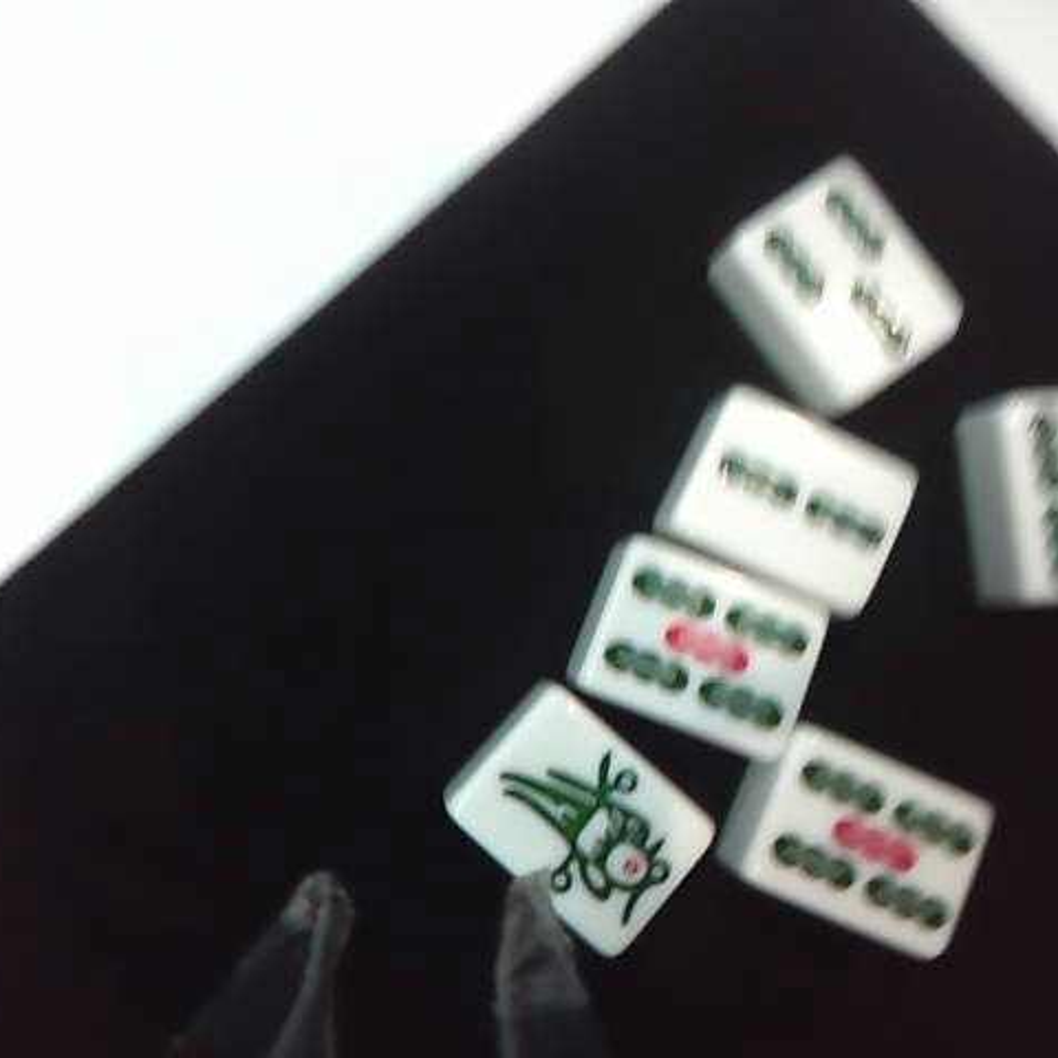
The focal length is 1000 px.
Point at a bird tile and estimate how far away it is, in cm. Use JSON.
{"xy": [580, 818], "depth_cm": 19.3}
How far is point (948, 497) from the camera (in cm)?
23.4
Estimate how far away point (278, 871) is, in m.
0.208
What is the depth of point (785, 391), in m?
0.232
